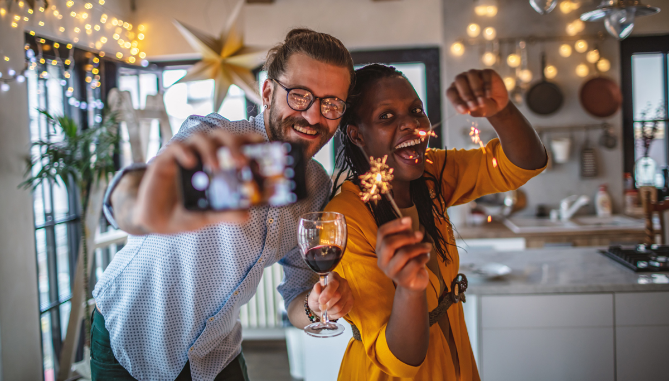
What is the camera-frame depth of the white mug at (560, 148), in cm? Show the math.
Opposite edges: (561, 137), (561, 163)
True span across the line of sight ≈ 22.9 cm
Span in the image = 163 - 137 = 26 px
Focal length ≈ 410 px
Distance = focal length · true span / span in the image = 410 · 22.9 / 26 = 361.1 cm
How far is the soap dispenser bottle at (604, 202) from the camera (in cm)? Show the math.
Opposite edges: (602, 184), (604, 216)
True span across the line of sight ≈ 28.2 cm
Span in the image = √((604 - 602)² + (216 - 184)²) = 32 px
Distance = focal length · true span / span in the image = 410 · 28.2 / 32 = 361.3 cm
